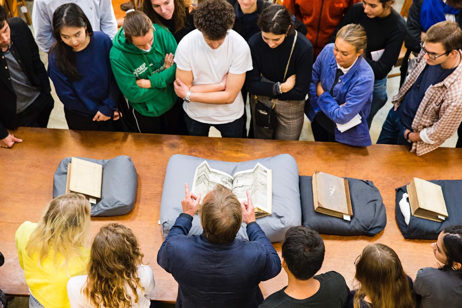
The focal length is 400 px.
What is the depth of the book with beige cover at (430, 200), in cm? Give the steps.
Endpoints: (427, 180), (427, 219)
Physical size ≈ 24.3 cm
Size in pixels = 219 − 180 = 39 px
Depth = focal length × physical size ÷ size in pixels = 400 × 24.3 ÷ 39 = 249.2 cm
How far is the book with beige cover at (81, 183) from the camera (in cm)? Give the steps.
Endpoints: (90, 161), (90, 202)
Physical size ≈ 26.6 cm
Size in pixels = 202 − 161 = 41 px
Depth = focal length × physical size ÷ size in pixels = 400 × 26.6 ÷ 41 = 259.5 cm
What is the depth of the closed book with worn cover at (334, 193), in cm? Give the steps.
Endpoints: (315, 172), (349, 220)
Physical size ≈ 37.4 cm
Size in pixels = √((349 − 315)² + (220 − 172)²) = 59 px
Depth = focal length × physical size ÷ size in pixels = 400 × 37.4 ÷ 59 = 253.6 cm
